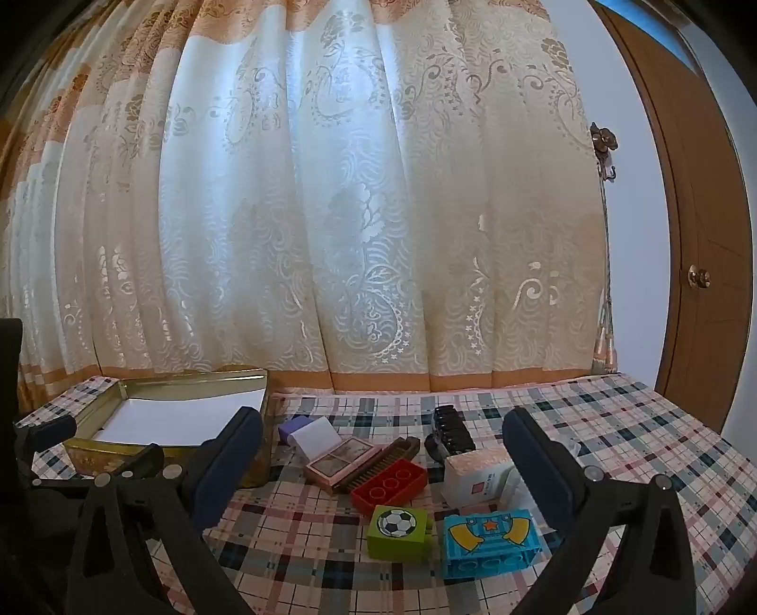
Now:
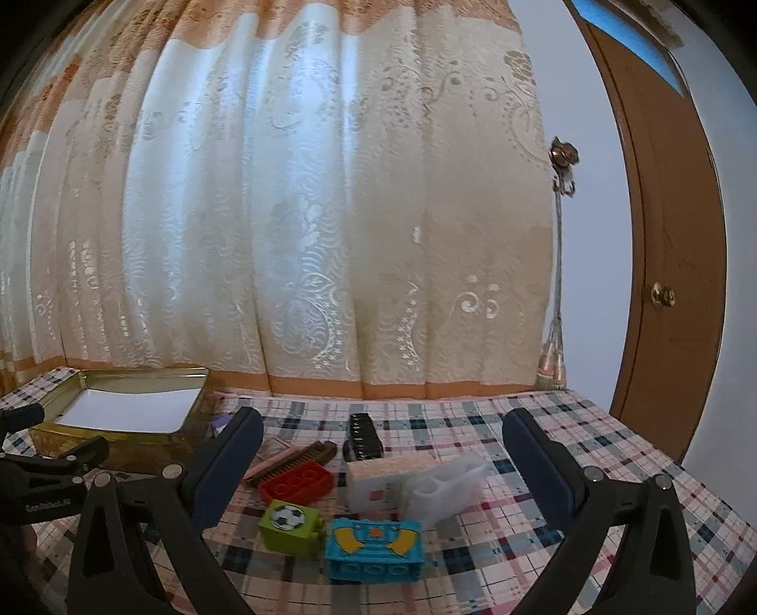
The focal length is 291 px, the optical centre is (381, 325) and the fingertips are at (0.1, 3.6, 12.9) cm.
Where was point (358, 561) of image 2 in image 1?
[477, 557]
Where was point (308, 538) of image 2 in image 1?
[423, 542]
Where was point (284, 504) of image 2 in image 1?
[388, 508]
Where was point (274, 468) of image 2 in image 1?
[361, 471]
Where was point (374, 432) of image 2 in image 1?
[462, 424]
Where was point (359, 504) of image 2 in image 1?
[463, 499]
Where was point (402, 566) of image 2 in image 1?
[519, 555]
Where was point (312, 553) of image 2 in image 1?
[423, 556]
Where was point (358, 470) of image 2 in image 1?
[461, 464]
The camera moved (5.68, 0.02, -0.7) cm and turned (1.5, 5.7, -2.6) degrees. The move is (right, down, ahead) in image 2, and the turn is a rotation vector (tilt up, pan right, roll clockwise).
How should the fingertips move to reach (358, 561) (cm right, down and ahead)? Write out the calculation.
Same point in image 1: (477, 557)
Lens distortion: too large to triangulate
Depth by eye ≈ 13.9 cm
Right of the camera ≈ -1.5 cm
Down from the camera ≈ 14.9 cm
From the fingertips = (right, down, depth) - fingertips = (-1.5, 14.9, 13.9) - (0.1, 3.6, 12.9) = (-1.6, 11.3, 1.0) cm
Between the fingers? no
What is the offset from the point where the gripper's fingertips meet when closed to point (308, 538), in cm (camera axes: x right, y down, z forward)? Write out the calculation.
Same point in image 1: (423, 542)
Lens distortion: too large to triangulate
Depth by eye ≈ 15.5 cm
Right of the camera ≈ -5.0 cm
Down from the camera ≈ 14.6 cm
From the fingertips = (right, down, depth) - fingertips = (-5.0, 14.6, 15.5) - (0.1, 3.6, 12.9) = (-5.1, 11.0, 2.6) cm
Between the fingers? no
